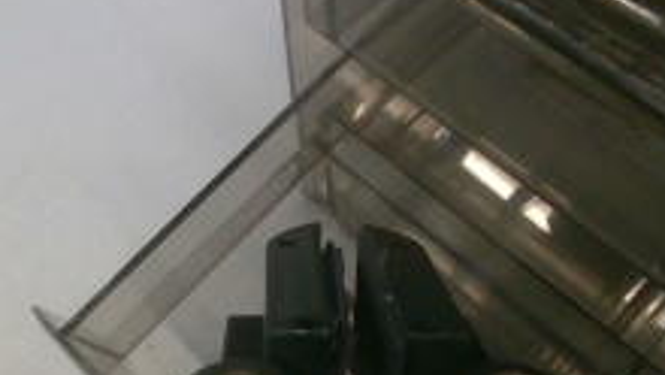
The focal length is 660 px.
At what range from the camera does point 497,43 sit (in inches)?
3.46

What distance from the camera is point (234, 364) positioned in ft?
0.24

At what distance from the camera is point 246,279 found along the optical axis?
17.5 centimetres

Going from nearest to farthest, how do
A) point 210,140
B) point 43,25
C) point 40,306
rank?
point 40,306 < point 210,140 < point 43,25

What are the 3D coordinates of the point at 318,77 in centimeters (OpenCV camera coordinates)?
(-0.3, -2.0, 12.6)

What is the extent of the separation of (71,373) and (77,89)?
9.0 cm

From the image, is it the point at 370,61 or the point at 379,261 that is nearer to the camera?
the point at 379,261

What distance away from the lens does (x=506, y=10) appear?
8.2 cm

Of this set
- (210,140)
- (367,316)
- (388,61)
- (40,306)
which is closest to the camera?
(367,316)

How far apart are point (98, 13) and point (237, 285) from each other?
0.11m

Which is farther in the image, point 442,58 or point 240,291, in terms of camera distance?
point 240,291

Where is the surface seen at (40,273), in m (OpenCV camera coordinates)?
(-0.082, 0.024, 0.176)

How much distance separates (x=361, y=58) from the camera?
115mm

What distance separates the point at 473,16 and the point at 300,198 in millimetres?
105

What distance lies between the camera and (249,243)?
7.09 inches

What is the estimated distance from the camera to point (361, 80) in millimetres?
120

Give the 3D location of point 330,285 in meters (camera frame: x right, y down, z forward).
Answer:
(0.000, 0.013, 0.089)

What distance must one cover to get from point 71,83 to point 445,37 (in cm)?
14.8

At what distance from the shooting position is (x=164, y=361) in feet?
0.54

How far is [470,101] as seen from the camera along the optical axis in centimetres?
10.3

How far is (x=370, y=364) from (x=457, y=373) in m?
0.02

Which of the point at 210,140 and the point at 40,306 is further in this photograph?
the point at 210,140

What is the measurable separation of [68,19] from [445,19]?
0.17 m
